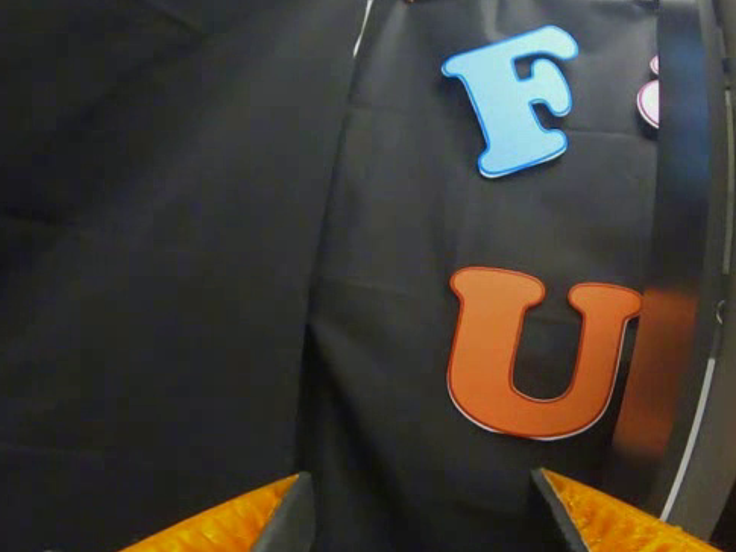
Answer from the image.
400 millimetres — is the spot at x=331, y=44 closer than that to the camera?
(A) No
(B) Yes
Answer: A
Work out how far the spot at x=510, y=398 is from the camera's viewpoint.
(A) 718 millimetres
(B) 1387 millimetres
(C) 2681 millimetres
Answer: A
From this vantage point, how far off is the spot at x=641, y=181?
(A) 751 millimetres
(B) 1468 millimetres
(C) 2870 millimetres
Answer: A
